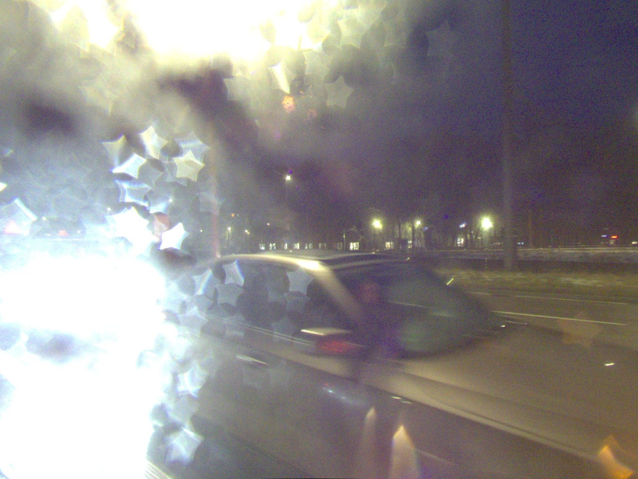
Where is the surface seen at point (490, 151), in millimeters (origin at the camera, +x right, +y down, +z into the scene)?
(20500, -10237, 47870)

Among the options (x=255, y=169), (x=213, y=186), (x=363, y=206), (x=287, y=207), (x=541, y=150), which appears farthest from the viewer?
(x=255, y=169)

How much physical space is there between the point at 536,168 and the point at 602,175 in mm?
7231

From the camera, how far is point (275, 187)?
224ft

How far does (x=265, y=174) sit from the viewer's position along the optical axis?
226 feet

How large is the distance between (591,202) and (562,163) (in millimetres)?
5391

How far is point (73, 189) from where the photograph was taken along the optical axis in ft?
160

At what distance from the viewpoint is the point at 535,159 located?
139ft

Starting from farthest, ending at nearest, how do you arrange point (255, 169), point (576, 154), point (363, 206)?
point (255, 169), point (363, 206), point (576, 154)

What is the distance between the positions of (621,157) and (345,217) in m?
33.6

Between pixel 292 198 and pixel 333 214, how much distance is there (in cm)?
942

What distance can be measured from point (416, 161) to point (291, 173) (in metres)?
20.9

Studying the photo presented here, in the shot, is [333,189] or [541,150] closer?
[541,150]

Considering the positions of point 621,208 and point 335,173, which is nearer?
point 621,208

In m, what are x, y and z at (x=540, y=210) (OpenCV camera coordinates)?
(26.65, -3.30, 48.21)

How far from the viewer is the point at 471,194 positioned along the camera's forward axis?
2087 inches

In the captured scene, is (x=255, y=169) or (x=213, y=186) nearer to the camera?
(x=213, y=186)

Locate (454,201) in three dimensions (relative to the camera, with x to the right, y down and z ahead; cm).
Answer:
(1712, -464, 5060)

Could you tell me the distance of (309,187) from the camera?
205 feet

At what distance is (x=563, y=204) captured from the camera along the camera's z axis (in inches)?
1759

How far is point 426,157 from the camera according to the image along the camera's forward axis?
51.1 m

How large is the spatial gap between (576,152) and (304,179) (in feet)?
116

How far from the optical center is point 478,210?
48.1 meters
